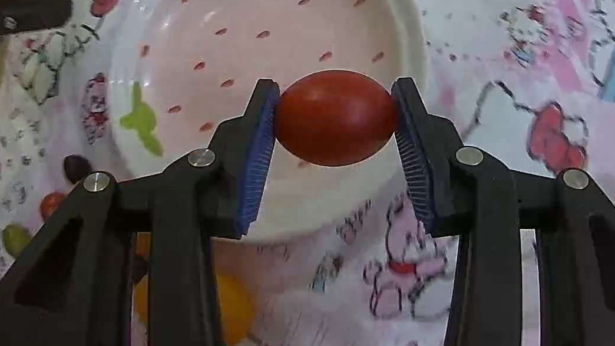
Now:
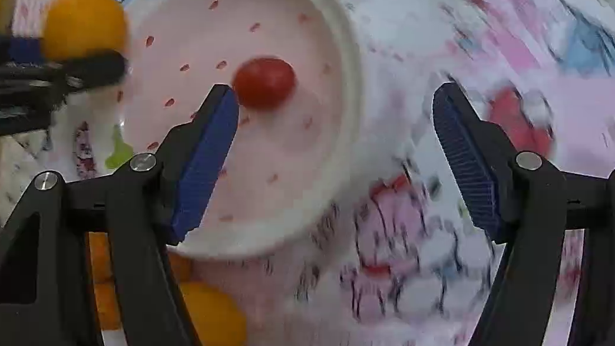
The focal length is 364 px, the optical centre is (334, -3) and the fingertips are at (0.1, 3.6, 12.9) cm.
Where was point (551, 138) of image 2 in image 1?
[584, 156]
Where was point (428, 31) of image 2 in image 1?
[484, 34]
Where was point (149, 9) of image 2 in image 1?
out of view
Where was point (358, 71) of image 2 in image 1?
[419, 63]
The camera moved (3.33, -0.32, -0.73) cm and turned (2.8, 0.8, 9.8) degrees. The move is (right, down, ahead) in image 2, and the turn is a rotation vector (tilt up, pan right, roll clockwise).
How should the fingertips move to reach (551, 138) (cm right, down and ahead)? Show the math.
Same point in image 1: (584, 156)
Lens distortion: too large to triangulate
Depth ≈ 15.4 cm
Right of the camera ≈ 11.3 cm
Down from the camera ≈ 7.3 cm
Offset = (right, down, depth) − fingertips = (11.3, 7.3, 15.4) − (0.1, 3.6, 12.9) = (11.2, 3.7, 2.5) cm
Between the fingers? no
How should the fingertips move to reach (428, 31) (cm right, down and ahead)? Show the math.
Same point in image 1: (484, 34)
Lens distortion: too large to triangulate
Depth ≈ 20.4 cm
Right of the camera = (x − centre x) × depth ÷ focal length = (428 − 334) × 20.4 ÷ 364 = 5.3 cm
Down from the camera = (y − centre y) × depth ÷ focal length = (31 − (-3)) × 20.4 ÷ 364 = 1.9 cm
Offset = (right, down, depth) − fingertips = (5.3, 1.9, 20.4) − (0.1, 3.6, 12.9) = (5.2, -1.7, 7.5) cm
Between the fingers? no
